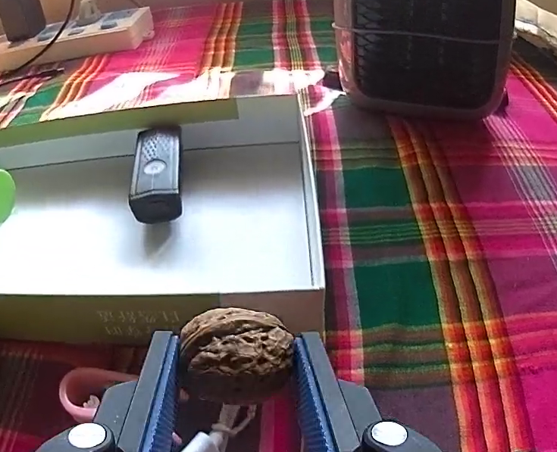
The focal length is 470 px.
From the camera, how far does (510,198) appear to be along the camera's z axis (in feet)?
0.814

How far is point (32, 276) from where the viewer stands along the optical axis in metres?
0.221

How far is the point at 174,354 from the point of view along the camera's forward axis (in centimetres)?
10.8

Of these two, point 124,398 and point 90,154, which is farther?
point 90,154

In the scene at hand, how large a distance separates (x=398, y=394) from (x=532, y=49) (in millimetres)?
415

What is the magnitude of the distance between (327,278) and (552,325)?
0.110m

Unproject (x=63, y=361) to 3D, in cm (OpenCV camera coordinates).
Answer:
(-9.5, 6.1, 18.6)

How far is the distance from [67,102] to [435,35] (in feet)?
0.984

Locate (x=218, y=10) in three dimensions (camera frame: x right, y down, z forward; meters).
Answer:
(-0.068, -0.262, 0.520)

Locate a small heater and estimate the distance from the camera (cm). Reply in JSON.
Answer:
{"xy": [425, 17], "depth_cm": 25.4}

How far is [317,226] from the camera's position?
198 millimetres

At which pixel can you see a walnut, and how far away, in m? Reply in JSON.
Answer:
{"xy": [236, 353], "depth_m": 0.109}

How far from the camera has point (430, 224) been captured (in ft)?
0.774

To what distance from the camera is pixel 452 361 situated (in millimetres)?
179

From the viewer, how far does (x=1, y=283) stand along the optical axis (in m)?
0.218

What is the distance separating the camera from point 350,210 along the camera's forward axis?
24.7cm

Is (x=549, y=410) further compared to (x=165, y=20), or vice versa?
(x=165, y=20)

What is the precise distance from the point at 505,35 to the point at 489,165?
8.3 cm

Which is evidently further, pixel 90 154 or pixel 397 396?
pixel 90 154
